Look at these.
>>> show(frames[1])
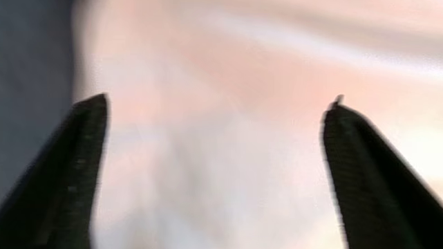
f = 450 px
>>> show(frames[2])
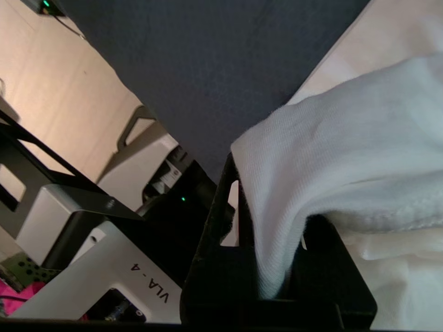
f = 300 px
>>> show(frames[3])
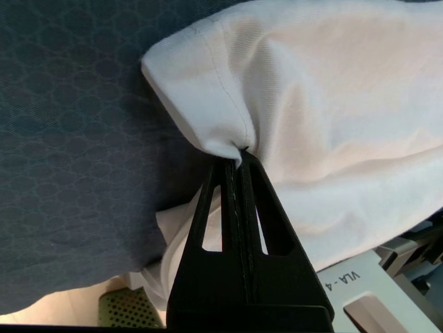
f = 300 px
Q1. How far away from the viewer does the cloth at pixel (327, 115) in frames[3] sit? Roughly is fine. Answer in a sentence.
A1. From the lens, the cloth at pixel (327, 115) in frames[3] is about 16 cm away.

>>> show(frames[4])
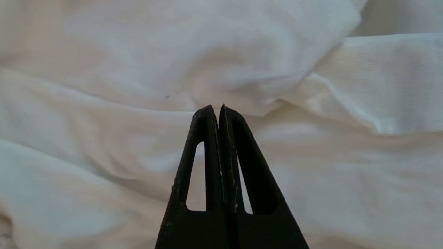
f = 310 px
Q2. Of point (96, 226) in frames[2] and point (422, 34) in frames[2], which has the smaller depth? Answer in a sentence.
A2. From the camera's viewpoint, the closer of point (96, 226) in frames[2] and point (422, 34) in frames[2] is point (422, 34) in frames[2].

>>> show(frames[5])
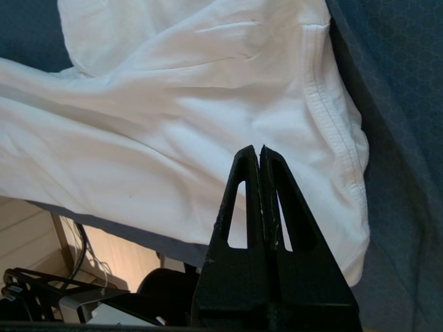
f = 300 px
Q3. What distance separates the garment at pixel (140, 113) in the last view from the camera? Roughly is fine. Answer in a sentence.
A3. The camera is separated from the garment at pixel (140, 113) in the last view by 24 cm.

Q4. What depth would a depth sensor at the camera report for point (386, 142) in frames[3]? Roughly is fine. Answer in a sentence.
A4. The distance from the camera to point (386, 142) in frames[3] is 20 cm.

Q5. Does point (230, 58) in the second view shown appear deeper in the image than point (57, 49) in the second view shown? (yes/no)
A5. no

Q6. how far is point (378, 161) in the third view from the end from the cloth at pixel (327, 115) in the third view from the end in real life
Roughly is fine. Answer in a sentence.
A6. The 3D distance between the cloth at pixel (327, 115) in the third view from the end and point (378, 161) in the third view from the end comes to 8 cm.

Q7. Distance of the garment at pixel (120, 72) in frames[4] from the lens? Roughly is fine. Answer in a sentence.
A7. The picture puts the garment at pixel (120, 72) in frames[4] at a depth of 15 cm.

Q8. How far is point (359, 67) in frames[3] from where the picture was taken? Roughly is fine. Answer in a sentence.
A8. From the lens, point (359, 67) in frames[3] is about 16 cm away.

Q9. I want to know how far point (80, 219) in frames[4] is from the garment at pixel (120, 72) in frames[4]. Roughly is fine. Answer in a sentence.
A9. The direct distance between point (80, 219) in frames[4] and the garment at pixel (120, 72) in frames[4] works out to 8 cm.

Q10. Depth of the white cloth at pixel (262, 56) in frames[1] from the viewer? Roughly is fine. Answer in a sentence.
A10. The estimated depth of the white cloth at pixel (262, 56) in frames[1] from the camera is 18 cm.

